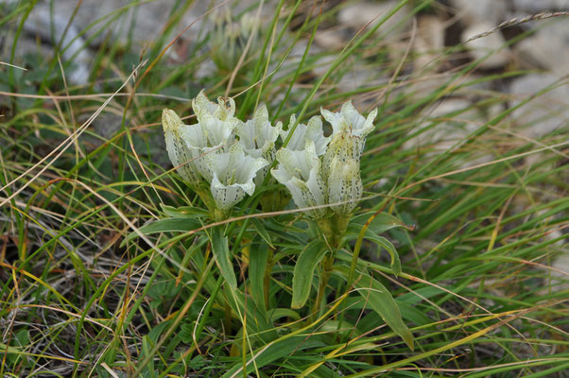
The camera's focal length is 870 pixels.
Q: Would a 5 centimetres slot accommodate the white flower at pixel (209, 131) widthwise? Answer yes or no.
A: yes
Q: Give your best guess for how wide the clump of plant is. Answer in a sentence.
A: That'd be about 9.6 centimetres.
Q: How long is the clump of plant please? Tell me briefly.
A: Approximately 14.6 centimetres.
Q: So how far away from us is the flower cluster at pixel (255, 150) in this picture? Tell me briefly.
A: 37.5 centimetres from the camera.
